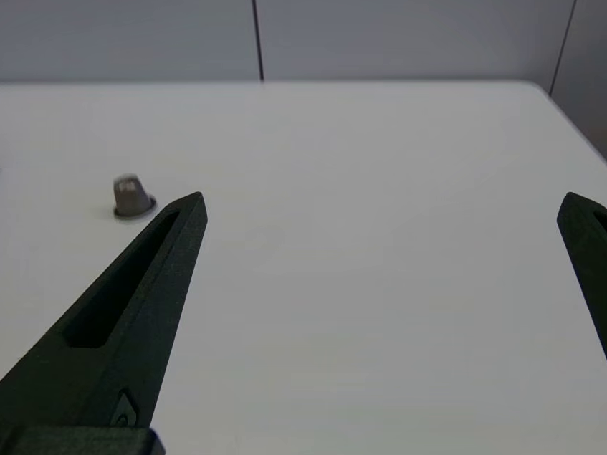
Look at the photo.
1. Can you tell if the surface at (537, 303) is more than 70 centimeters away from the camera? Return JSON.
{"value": false}
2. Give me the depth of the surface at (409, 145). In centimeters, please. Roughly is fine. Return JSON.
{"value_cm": 46}
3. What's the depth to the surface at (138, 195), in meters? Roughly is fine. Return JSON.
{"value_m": 0.38}
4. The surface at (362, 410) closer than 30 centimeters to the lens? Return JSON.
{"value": true}
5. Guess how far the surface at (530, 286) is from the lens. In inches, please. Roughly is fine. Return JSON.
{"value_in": 11}
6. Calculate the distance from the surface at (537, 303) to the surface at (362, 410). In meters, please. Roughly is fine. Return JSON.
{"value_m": 0.13}
